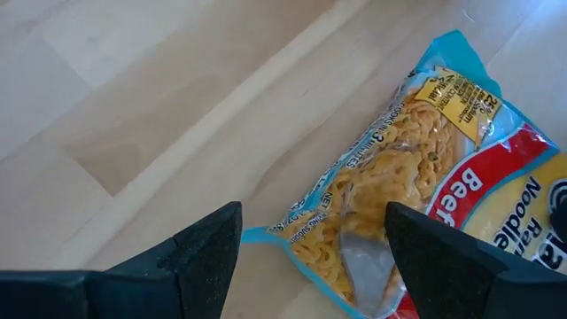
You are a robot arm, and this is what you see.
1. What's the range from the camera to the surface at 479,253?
~2.6 inches
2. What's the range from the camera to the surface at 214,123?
~5.7 inches
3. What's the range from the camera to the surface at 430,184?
~4.4 inches
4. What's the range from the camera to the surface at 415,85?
~5.0 inches
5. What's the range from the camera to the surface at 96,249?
~4.9 inches
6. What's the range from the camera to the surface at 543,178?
~4.7 inches
